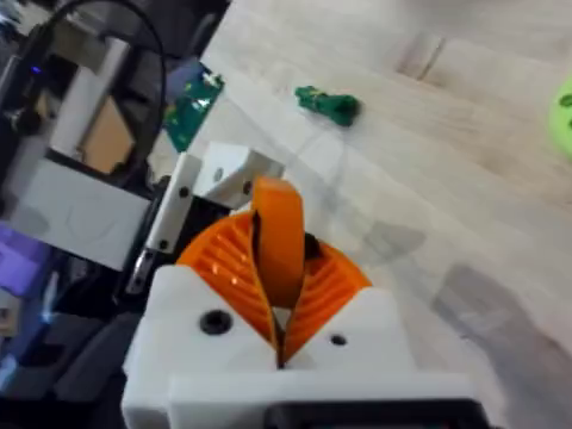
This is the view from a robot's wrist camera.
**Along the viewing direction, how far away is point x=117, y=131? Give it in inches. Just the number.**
62.8

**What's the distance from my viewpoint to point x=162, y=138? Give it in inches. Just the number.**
36.1

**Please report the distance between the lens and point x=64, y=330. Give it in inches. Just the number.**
17.3

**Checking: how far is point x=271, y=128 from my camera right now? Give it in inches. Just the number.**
23.8

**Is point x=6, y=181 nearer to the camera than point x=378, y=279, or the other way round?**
point x=6, y=181

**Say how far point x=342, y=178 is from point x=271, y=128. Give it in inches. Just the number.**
7.1

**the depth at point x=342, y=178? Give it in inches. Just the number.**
18.3

